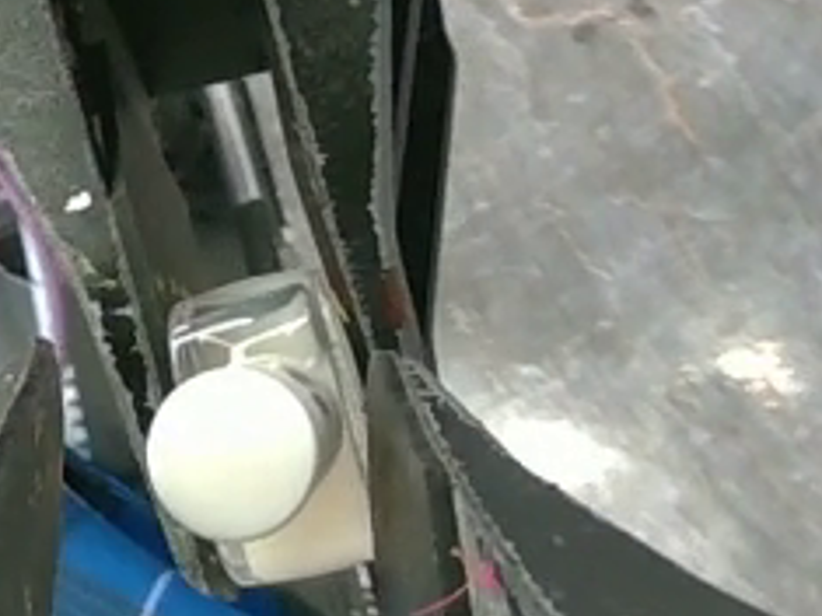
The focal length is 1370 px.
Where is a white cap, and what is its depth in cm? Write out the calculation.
Pixel: (236, 442)
Edge pixels: (148, 453), (323, 453)
Apparent size = 323 - 148 = 175 px
True size ≈ 1.6 cm
Depth = focal length · true size / apparent size = 1370 · 1.6 / 175 = 12.5 cm
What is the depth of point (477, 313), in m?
0.59
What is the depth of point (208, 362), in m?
0.16
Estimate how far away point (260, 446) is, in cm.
12.5
